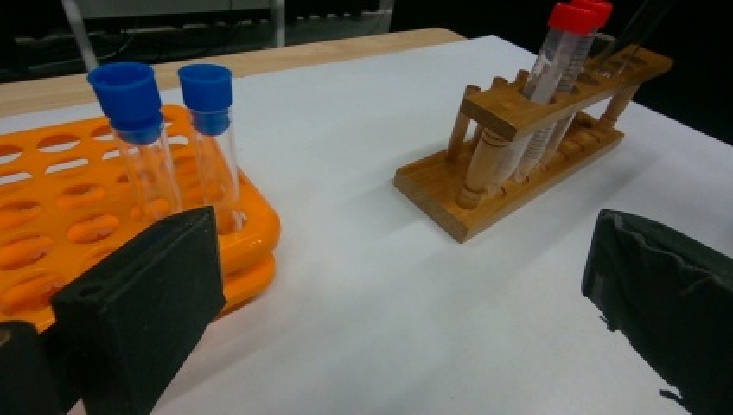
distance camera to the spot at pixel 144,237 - 7.2 centimeters.
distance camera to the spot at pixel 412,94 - 38.5 centimeters.
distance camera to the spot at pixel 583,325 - 20.8 centimeters.
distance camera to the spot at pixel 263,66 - 42.9 centimeters.
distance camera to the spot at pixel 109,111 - 10.4 centimeters.
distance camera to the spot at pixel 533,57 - 52.1 centimeters.
